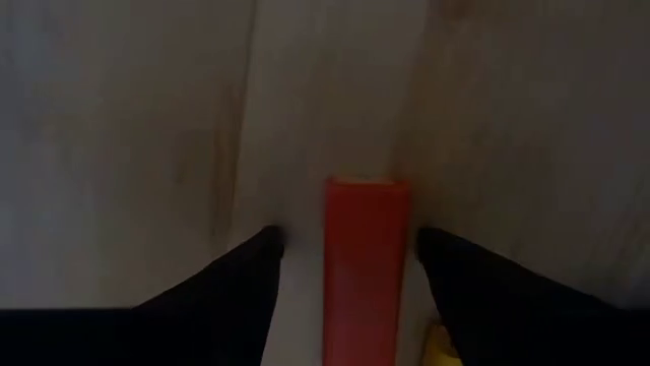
**Question:** What's the camera's distance to the long smooth red plastic brick near (367, 266)? No need to be exact. Answer in a sentence.
**Answer:** The distance between the lens and the long smooth red plastic brick near (367, 266) is 9 centimetres.

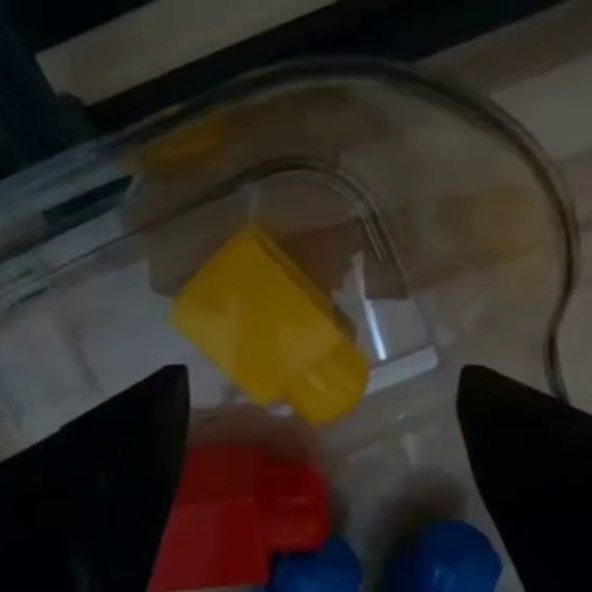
**Question:** What's the camera's distance to the chunky yellow block near (268, 321)? No need to be exact. Answer in a sentence.
**Answer:** The distance between the lens and the chunky yellow block near (268, 321) is 14 centimetres.

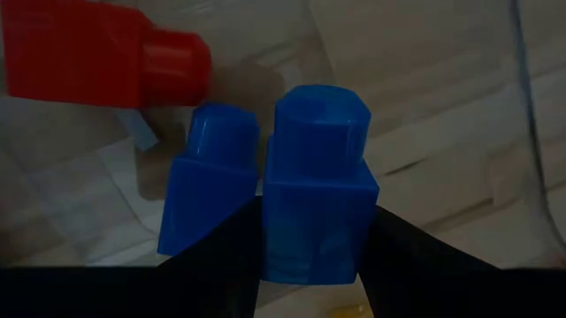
**Question:** What's the camera's distance to the blue block near (314, 186)? No need to be exact. Answer in a sentence.
**Answer:** The distance between the lens and the blue block near (314, 186) is 8 centimetres.

